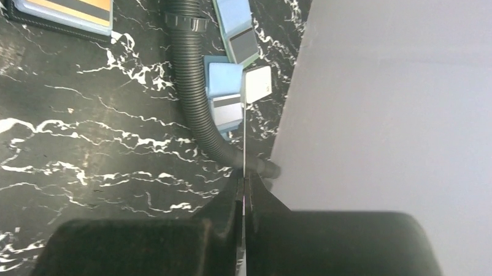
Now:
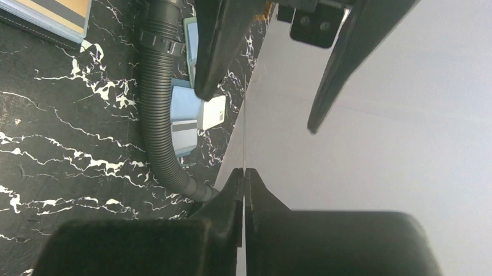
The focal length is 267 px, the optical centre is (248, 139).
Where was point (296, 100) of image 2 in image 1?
[352, 60]
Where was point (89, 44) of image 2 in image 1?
[120, 35]
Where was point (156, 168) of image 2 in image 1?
[202, 144]
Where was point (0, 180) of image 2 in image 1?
[66, 159]
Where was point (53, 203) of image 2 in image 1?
[112, 177]
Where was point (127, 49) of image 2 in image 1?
[157, 34]
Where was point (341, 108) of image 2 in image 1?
[407, 61]
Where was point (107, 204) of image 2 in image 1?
[159, 177]
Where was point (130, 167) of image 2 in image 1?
[177, 144]
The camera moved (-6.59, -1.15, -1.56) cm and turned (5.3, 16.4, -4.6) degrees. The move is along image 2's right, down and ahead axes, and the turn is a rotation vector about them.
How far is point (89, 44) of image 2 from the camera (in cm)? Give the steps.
In image 1: (120, 35)
Lens distortion: small
Without the rotation = (120, 35) rotated by (-5.3, -16.4, 4.6) degrees = (26, 30)
Disparity in x = 26 - 89 = -63 px
Pixels from centre = 26 - 248 = -222 px
Depth = (focal length * move right - pixels from centre * move ahead) / disparity = (267 * (-6.59) - (-222) * (-1.56)) / (-63) = (-1759.53 - 346.32) / (-63) = -2105.85 / (-63) = 33.4 cm
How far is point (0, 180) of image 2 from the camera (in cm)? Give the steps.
In image 1: (66, 159)
Lens distortion: small
Without the rotation = (66, 159) rotated by (-5.3, -16.4, 4.6) degrees = (-84, 171)
Disparity in x = -84 - 0 = -84 px
Pixels from centre = -84 - 248 = -332 px
Depth = (focal length * move right - pixels from centre * move ahead) / disparity = (267 * (-6.59) - (-332) * (-1.56)) / (-84) = (-1759.53 - 517.92) / (-84) = -2277.45 / (-84) = 27.1 cm
